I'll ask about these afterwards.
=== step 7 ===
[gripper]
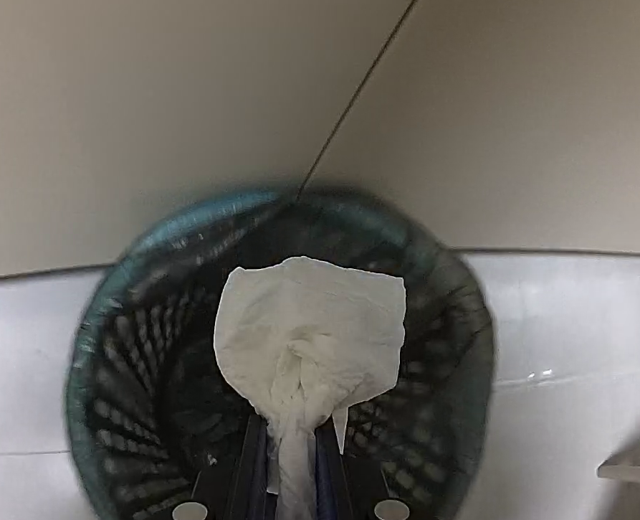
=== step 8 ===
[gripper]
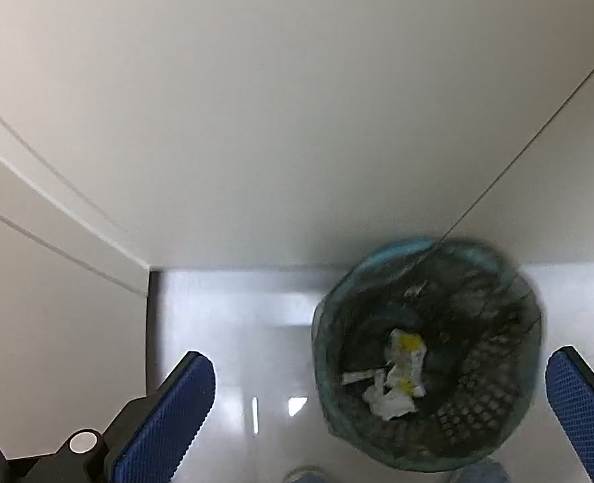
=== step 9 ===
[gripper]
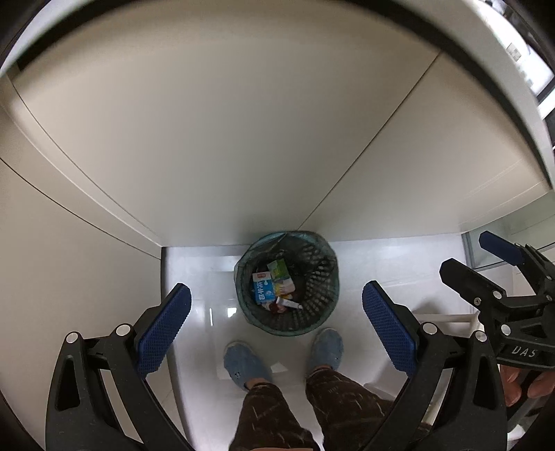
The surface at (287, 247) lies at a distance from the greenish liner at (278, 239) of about 66 millimetres.
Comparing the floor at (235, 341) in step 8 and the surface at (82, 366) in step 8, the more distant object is the floor at (235, 341) in step 8.
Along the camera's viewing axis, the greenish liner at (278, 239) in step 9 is 582 millimetres out.
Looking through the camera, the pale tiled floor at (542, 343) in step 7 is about 633 millimetres away.
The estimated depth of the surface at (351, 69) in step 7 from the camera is 174 millimetres.
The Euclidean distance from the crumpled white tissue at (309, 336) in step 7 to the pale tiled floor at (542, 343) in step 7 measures 626 millimetres.
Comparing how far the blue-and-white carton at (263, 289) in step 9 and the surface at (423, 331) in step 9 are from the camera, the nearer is the surface at (423, 331) in step 9.
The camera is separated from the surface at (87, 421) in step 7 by 226 millimetres.
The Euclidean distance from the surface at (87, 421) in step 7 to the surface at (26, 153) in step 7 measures 159 millimetres.
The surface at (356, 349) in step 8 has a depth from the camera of 635 millimetres.
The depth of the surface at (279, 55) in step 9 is 113 millimetres.
